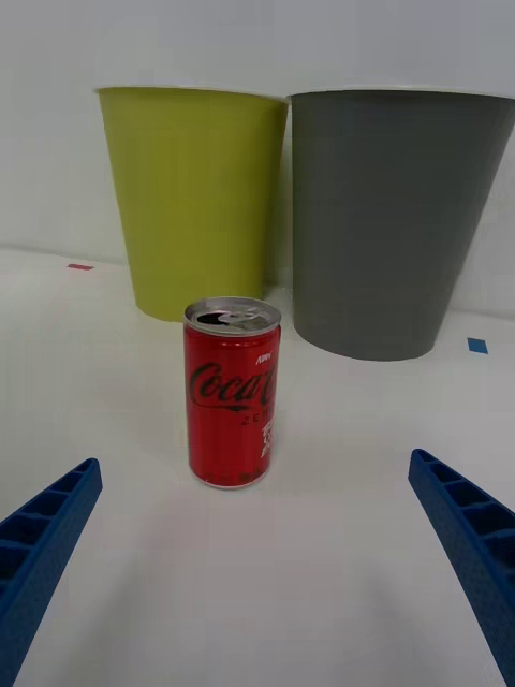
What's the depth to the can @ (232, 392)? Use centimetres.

Somewhere near 21.7 centimetres.

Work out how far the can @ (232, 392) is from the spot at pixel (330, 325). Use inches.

Around 8.7 inches, point to point.

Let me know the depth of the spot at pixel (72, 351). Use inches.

15.8 inches, roughly.

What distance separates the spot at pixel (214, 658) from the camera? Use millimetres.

Around 168 millimetres.

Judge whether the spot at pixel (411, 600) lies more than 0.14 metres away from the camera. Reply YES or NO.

YES

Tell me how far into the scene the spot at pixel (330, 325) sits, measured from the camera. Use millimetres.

Approximately 414 millimetres.

